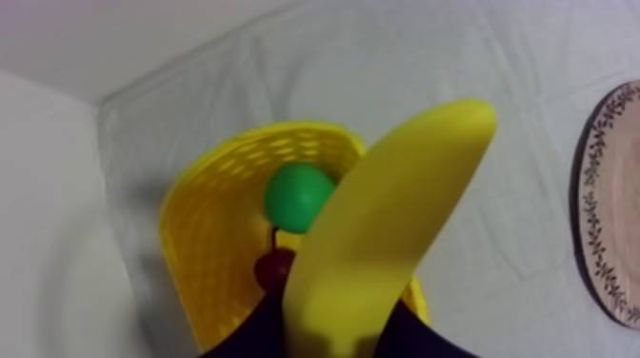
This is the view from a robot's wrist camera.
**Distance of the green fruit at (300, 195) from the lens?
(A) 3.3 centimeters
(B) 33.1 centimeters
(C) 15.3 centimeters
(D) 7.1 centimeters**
B

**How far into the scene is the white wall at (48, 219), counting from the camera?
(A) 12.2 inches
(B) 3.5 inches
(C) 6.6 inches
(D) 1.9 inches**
A

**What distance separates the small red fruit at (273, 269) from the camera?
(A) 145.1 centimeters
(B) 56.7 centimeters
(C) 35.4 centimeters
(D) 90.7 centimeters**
C

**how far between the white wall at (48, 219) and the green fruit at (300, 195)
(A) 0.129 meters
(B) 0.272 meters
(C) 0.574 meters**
B

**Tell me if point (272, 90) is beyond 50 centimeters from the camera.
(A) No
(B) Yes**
A

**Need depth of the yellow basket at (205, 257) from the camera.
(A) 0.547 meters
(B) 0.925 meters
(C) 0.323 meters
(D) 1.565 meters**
C

